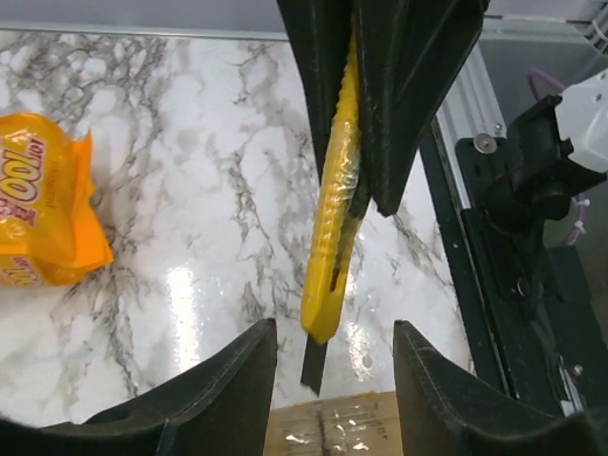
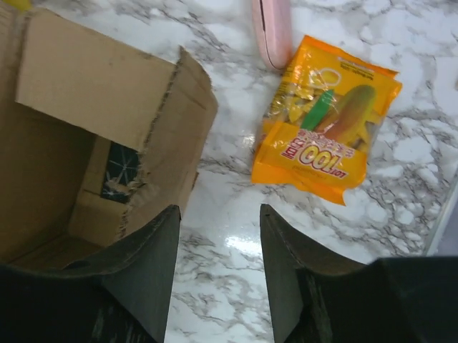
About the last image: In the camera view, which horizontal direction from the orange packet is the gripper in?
Left.

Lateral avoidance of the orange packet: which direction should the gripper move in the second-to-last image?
Right.

